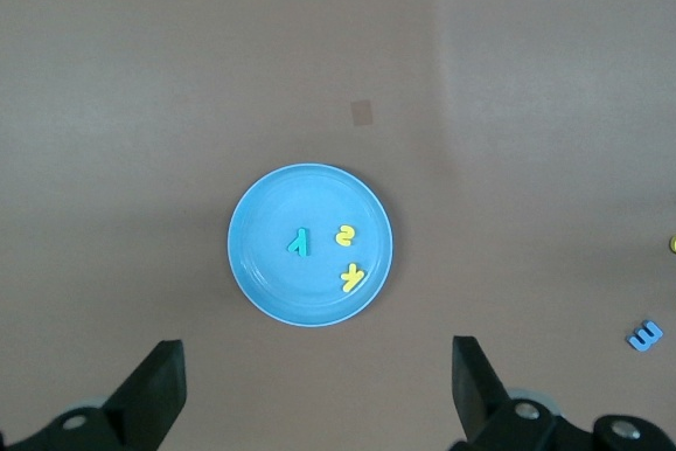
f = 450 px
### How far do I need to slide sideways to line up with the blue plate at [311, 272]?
Roughly 3.8 cm to the left.

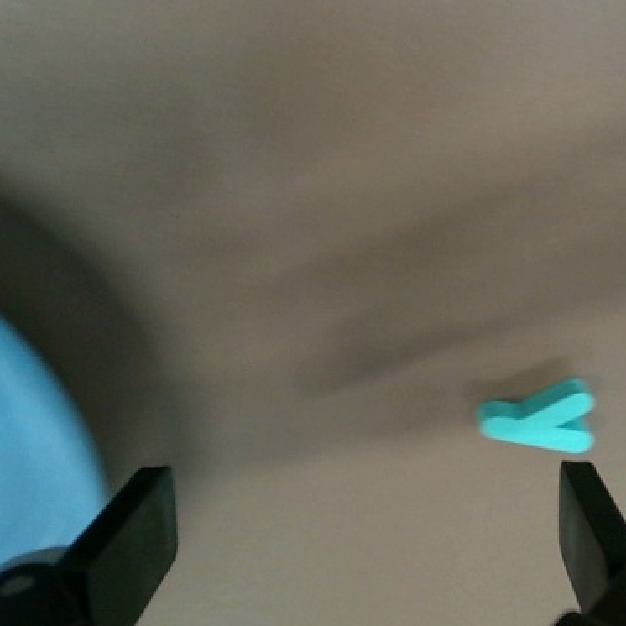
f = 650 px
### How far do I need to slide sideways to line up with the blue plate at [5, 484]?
Roughly 10.8 cm to the left.

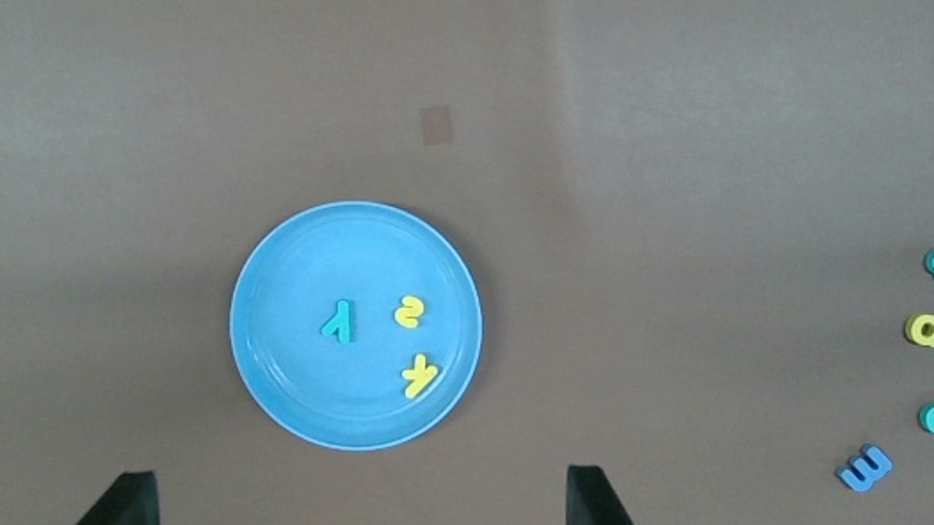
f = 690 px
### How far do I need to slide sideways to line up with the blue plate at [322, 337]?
Roughly 6.1 cm to the left.

